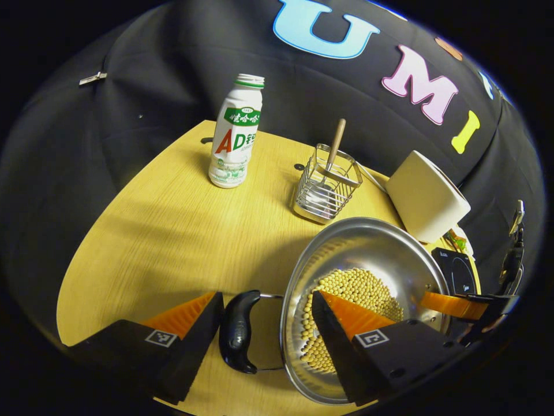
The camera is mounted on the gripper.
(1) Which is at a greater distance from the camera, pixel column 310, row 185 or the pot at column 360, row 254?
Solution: Pixel column 310, row 185.
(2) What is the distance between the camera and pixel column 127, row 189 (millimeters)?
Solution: 207 millimeters.
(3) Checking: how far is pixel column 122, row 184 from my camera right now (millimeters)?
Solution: 503 millimeters.
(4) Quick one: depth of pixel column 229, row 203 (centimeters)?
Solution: 26 centimeters.
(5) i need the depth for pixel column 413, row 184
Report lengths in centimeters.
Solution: 38 centimeters.
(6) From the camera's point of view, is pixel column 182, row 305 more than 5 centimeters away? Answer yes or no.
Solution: Yes.
